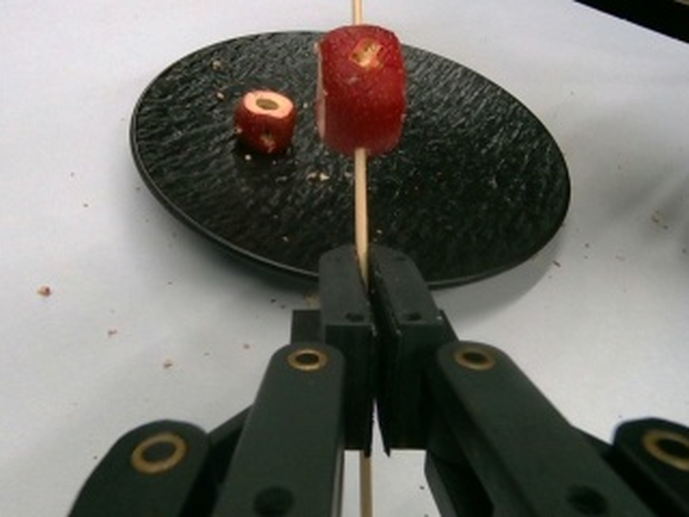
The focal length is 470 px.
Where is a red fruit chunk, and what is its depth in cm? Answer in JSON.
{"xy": [360, 100], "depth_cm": 8.6}
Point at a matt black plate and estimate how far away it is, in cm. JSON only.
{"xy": [468, 186], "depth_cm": 22.2}
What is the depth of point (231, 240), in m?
0.17
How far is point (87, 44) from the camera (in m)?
0.30
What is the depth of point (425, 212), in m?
0.21
